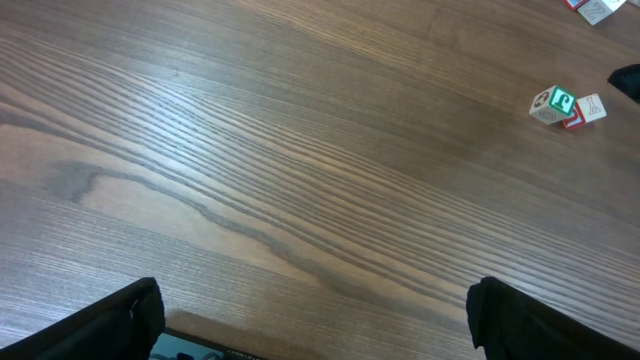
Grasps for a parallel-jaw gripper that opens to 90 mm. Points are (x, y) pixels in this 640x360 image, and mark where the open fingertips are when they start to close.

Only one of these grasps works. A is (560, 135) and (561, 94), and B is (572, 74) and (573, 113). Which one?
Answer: A

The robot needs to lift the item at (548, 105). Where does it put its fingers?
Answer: [[555, 142], [584, 87]]

